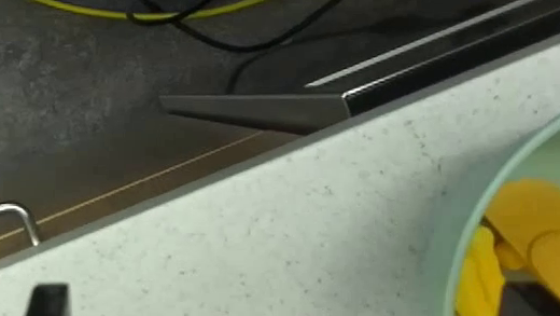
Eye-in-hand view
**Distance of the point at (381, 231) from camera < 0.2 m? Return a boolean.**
false

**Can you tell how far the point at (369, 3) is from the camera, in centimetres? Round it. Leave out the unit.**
134

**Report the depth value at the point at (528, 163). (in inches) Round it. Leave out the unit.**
16

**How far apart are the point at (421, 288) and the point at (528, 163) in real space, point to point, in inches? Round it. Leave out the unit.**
3

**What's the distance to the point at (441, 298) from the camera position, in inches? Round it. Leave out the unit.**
13

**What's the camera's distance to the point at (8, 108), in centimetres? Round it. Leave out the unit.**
120

